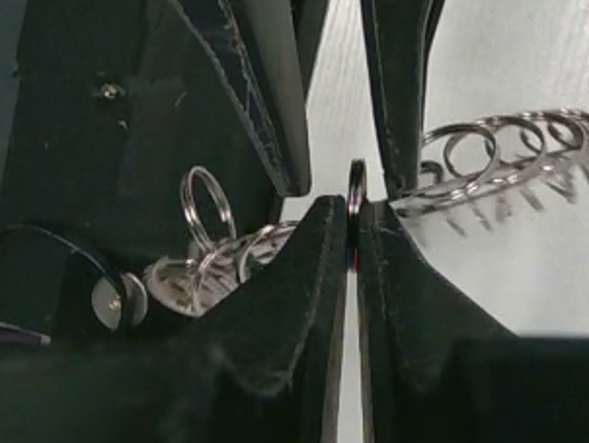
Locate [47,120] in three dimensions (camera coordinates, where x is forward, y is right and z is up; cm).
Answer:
(41.1, -12.9, 5.4)

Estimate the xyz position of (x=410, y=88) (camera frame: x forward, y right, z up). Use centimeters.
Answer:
(13.1, 2.0, 2.3)

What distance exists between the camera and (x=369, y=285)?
4.27 inches

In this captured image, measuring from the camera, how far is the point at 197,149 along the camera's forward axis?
1.291ft

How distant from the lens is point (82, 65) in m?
0.402

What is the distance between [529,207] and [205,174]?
0.527ft

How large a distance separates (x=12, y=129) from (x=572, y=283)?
0.296m

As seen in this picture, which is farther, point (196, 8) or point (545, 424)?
point (196, 8)

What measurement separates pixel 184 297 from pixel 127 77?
4.53 inches

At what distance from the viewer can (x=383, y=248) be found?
11.7cm

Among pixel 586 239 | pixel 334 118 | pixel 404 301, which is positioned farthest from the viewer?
pixel 334 118

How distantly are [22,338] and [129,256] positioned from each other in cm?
7.7

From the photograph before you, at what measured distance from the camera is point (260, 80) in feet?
0.436

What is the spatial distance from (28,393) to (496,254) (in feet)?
1.131

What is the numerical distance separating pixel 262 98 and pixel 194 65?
0.859 ft

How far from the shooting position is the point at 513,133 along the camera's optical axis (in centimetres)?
35.0

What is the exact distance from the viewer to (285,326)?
88 millimetres

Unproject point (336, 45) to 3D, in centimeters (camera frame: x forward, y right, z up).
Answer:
(36.8, 2.0, 8.6)

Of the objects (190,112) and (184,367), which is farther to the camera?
(190,112)

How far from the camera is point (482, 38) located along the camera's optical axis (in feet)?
1.143

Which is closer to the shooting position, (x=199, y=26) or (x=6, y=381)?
(x=6, y=381)

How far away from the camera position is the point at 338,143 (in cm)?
37.5

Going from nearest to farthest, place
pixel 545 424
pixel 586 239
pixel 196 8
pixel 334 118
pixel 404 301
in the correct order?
1. pixel 545 424
2. pixel 404 301
3. pixel 196 8
4. pixel 586 239
5. pixel 334 118
